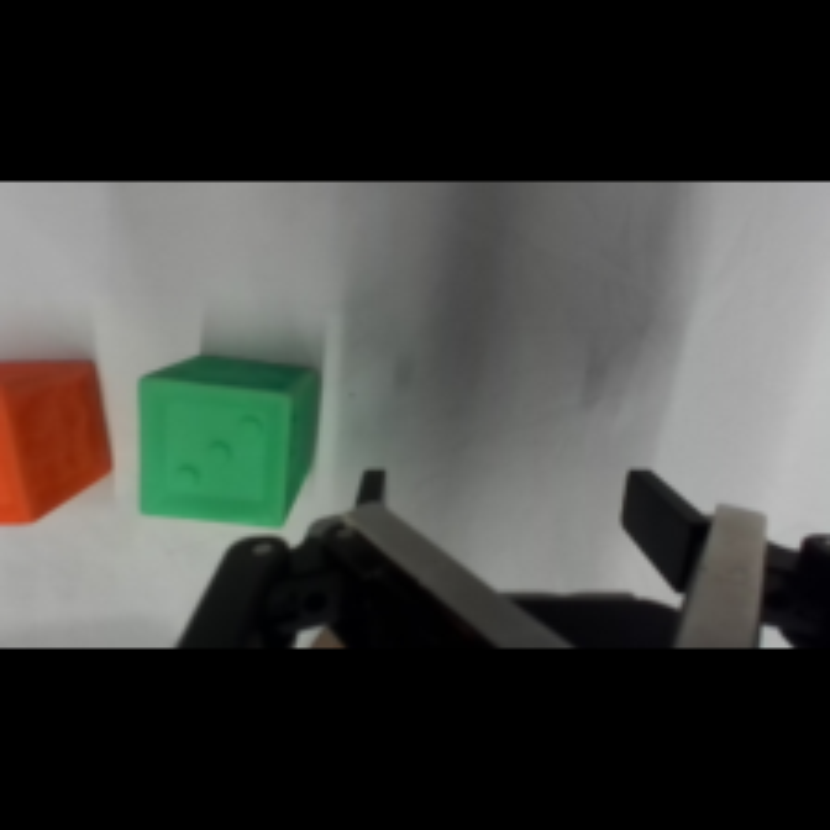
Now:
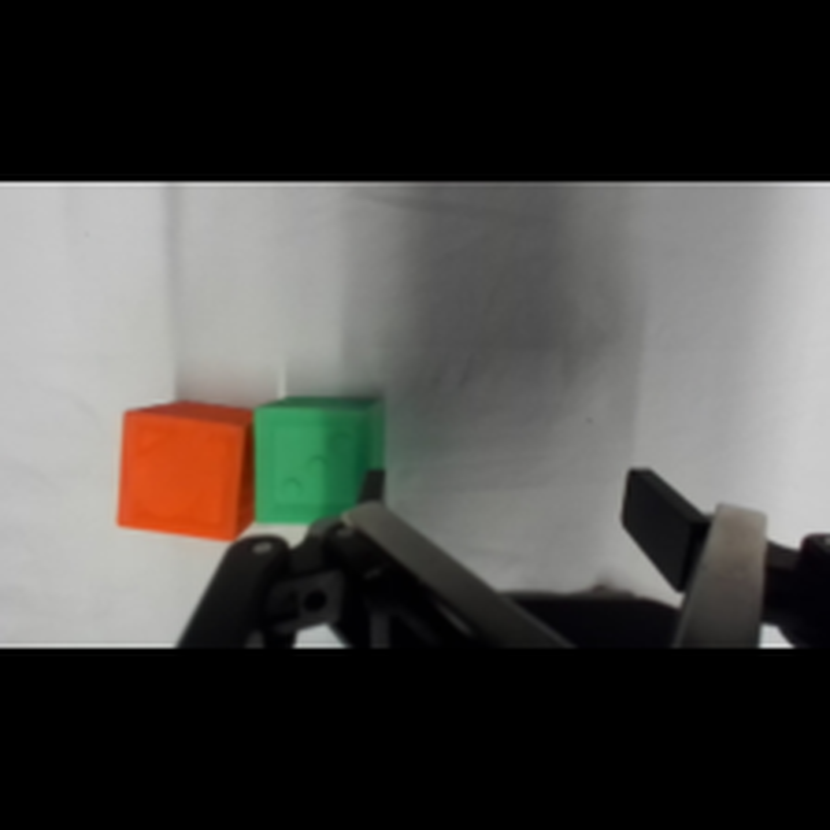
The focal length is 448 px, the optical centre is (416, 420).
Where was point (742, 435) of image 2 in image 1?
[531, 423]
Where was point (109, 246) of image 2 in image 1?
out of view
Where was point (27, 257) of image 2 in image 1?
out of view
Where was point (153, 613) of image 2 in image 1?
out of view
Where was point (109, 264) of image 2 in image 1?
out of view
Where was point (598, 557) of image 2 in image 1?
hidden
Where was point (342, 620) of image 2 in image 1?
on the gripper
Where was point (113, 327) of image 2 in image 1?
out of view
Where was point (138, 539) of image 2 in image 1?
out of view
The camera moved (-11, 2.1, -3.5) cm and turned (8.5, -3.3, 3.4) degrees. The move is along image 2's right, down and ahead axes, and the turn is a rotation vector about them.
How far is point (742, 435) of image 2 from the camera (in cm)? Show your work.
In image 1: (531, 423)
Lens distortion: small
Corrected for the turn = (531, 423) rotated by (-8.5, 3.3, -3.4) degrees = (562, 483)
Shift in x = 562 - 742 = -180 px
Pixels from centre = 562 - 416 = 146 px
Depth = (focal length * move right - pixels from centre * move ahead) / shift = (448 * (-11) - 146 * (-3.5)) / (-180) = (-4928 - (-511)) / (-180) = -4417 / (-180) = 24.5 cm
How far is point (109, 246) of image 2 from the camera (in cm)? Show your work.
In image 1: out of view, so can't triangulate
Estimated depth ≈ 23.6 cm
